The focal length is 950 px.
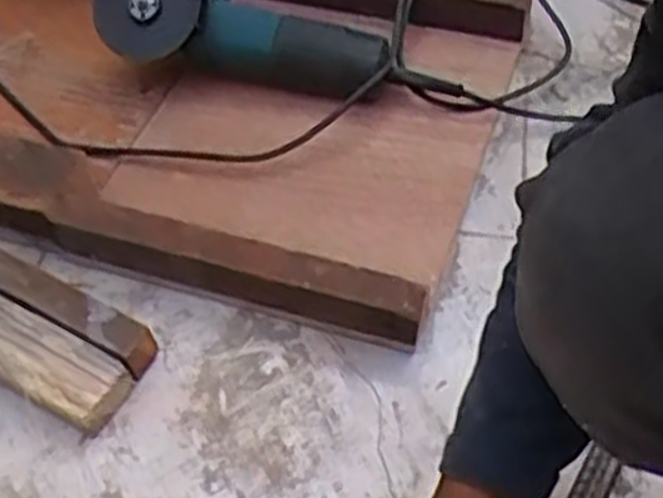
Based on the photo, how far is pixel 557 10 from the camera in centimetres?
96.3

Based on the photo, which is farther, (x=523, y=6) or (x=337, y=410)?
(x=523, y=6)

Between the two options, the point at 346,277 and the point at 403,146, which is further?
the point at 403,146

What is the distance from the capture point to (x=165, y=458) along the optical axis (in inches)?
27.29

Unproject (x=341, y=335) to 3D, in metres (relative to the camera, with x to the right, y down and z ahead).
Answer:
(0.008, 0.067, 0.748)

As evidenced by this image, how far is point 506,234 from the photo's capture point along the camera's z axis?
80.7 cm

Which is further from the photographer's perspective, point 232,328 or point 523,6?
point 523,6

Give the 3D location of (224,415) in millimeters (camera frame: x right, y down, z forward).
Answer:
(-80, 123, 715)

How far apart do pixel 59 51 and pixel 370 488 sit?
551 mm

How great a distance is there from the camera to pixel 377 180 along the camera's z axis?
0.83 meters

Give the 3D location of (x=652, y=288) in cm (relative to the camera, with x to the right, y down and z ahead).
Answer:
(10.7, 1.3, 31.7)

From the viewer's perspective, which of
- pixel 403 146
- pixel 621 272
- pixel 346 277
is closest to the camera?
pixel 621 272

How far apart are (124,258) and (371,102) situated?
26.6 cm

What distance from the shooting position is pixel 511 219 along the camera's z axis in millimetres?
817

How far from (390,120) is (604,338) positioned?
0.56m

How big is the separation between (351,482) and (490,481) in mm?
232

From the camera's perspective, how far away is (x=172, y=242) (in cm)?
76.7

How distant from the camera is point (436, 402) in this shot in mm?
711

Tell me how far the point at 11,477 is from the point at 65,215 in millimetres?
213

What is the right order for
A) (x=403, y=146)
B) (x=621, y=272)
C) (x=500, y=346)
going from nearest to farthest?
(x=621, y=272)
(x=500, y=346)
(x=403, y=146)

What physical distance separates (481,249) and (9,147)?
40.5cm

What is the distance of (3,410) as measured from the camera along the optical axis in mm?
717

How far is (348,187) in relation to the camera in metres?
0.83
